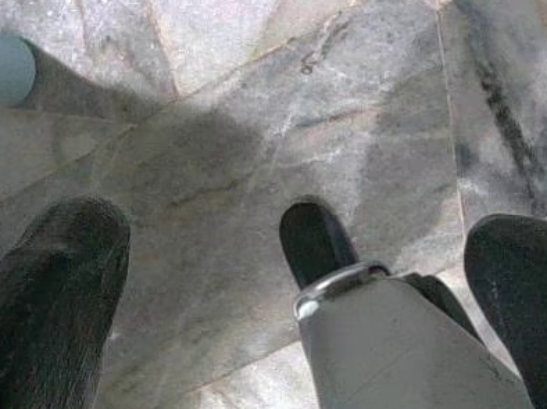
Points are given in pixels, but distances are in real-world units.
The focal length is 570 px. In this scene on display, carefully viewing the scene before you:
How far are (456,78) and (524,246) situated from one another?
579mm

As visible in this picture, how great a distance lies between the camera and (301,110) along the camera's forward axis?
0.641 meters

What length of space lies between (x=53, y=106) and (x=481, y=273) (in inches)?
25.29

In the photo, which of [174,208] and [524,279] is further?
[174,208]

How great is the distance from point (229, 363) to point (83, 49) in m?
0.404

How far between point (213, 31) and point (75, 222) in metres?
0.592

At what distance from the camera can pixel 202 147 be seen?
652 millimetres

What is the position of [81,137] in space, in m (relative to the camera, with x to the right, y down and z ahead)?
(-0.225, -0.078, 0.660)

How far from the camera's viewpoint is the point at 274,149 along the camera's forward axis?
0.646 meters

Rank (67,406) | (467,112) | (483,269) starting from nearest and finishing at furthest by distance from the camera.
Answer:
(67,406) → (483,269) → (467,112)

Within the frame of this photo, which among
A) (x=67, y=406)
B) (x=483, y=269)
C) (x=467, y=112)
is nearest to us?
(x=67, y=406)

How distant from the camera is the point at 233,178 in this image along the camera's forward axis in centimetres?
65.2

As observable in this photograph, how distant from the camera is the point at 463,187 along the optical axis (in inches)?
24.83

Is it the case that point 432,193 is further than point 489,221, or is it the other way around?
point 432,193

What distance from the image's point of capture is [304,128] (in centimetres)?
64.2

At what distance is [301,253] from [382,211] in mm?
109

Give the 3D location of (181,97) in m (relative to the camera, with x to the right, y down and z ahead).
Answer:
(-0.106, -0.123, 0.649)

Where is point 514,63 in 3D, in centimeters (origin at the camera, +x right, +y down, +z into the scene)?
(26.4, -15.5, 61.6)

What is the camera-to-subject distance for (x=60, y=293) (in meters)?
0.070

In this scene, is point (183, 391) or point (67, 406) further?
point (183, 391)

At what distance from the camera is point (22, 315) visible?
0.063 metres

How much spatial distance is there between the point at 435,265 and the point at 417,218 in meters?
0.057

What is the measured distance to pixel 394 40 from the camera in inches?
24.64
